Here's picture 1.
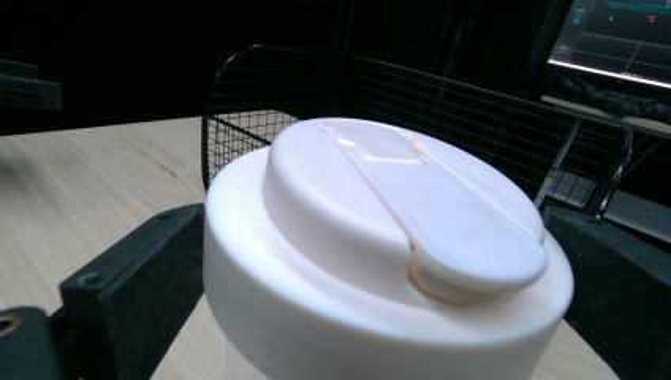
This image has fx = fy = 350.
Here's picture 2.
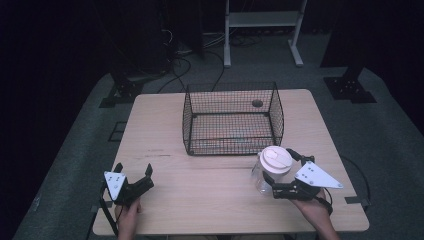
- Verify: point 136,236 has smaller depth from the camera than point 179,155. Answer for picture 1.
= yes
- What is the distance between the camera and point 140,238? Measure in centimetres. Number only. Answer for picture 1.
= 7.0
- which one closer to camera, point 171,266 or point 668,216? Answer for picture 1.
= point 171,266
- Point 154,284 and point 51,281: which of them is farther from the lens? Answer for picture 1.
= point 51,281
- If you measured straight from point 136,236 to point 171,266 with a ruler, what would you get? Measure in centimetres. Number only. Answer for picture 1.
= 0.9
